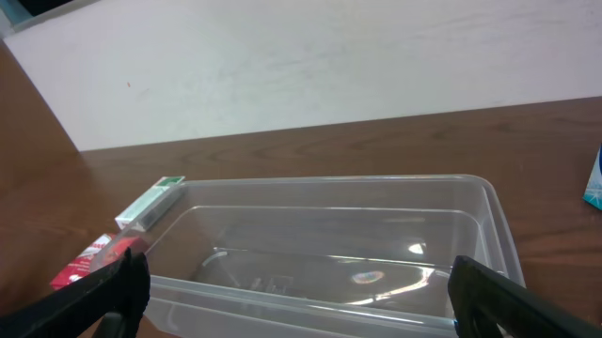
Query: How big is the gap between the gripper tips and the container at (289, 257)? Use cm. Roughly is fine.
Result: 25
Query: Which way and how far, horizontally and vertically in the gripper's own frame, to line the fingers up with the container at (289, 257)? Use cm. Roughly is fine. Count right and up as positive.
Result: -1, -16
